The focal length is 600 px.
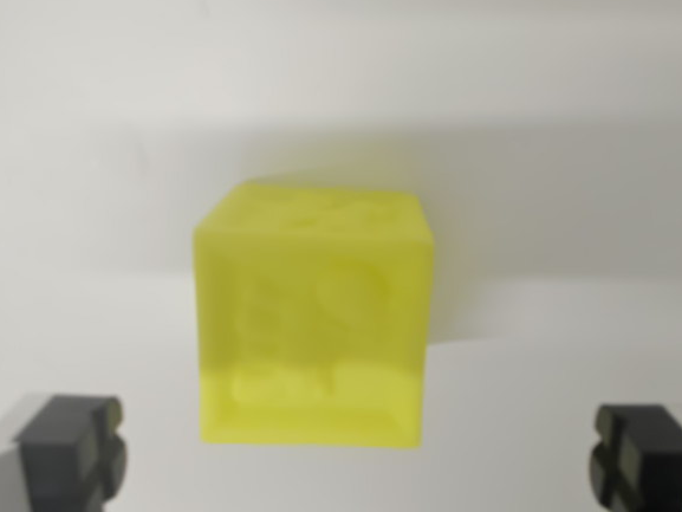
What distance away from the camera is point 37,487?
3.75 inches

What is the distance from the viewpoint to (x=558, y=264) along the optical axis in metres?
0.19

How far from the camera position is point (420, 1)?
16.5 cm

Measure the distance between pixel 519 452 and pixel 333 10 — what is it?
0.15 m

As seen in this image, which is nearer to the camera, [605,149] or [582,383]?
[605,149]

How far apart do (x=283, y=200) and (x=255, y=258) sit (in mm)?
31

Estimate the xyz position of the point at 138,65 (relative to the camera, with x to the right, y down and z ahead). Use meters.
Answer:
(-0.057, -0.054, 0.173)

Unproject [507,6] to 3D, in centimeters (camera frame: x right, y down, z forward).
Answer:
(4.6, -6.9, 16.5)

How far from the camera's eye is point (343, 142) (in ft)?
0.58

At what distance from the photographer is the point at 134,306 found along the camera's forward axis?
19.4 cm

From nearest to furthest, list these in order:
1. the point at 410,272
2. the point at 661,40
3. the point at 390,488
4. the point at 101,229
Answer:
the point at 410,272 < the point at 661,40 < the point at 101,229 < the point at 390,488

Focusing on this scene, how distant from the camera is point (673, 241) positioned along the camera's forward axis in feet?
0.60

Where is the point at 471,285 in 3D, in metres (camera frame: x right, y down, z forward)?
(0.041, 0.009, 0.189)

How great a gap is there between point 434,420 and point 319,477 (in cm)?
4.6

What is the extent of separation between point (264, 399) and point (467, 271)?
0.08 meters

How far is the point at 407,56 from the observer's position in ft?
0.56

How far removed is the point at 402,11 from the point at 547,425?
141mm

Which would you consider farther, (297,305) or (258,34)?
(258,34)

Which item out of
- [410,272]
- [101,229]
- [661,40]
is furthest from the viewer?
[101,229]

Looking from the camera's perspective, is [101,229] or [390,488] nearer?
[101,229]

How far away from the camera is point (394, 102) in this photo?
17.3 cm

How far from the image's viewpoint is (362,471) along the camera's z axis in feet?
0.69

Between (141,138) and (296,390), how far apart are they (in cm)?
8.8
